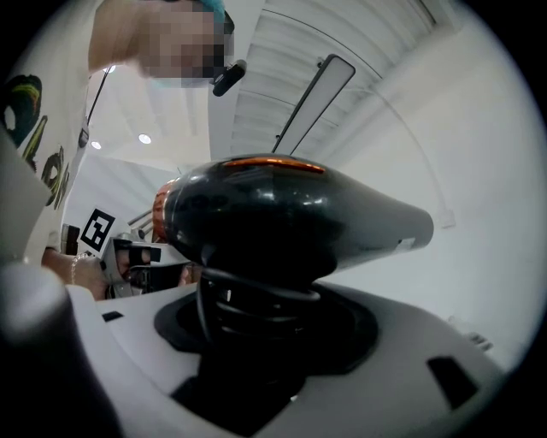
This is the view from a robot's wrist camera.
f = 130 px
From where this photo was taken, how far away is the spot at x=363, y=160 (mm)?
1067 millimetres
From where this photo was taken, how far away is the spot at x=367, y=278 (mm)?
927 millimetres
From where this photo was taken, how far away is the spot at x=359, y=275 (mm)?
1032 millimetres
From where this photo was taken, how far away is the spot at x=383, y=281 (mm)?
774 millimetres
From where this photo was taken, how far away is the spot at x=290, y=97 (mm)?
1044 millimetres
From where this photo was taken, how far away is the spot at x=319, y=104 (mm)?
784 millimetres
